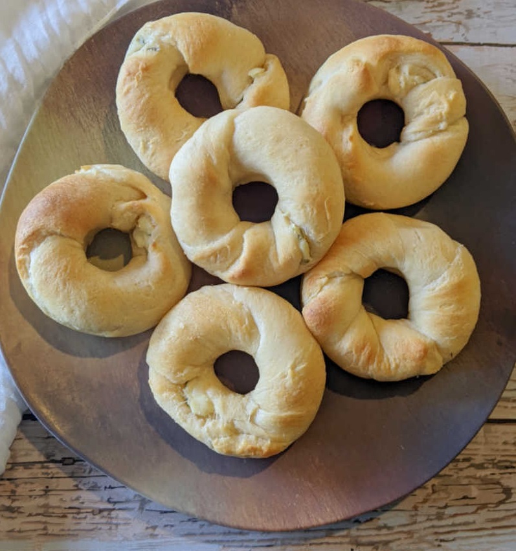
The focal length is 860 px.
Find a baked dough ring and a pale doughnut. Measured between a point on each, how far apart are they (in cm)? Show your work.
Baked dough ring: pixel (427, 298), depth ~ 49.5 cm
Pale doughnut: pixel (246, 163), depth ~ 48.1 cm
Gap across the image ~ 12.9 cm
Depth gap = 49.5 - 48.1 = 1.4 cm
Straight-line distance = sqrt(gap across the image**2 + depth gap**2) = sqrt(12.9**2 + 1.4**2) = 13.0 cm
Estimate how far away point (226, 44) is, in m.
0.50
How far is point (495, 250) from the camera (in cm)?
51.9
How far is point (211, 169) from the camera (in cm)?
47.7
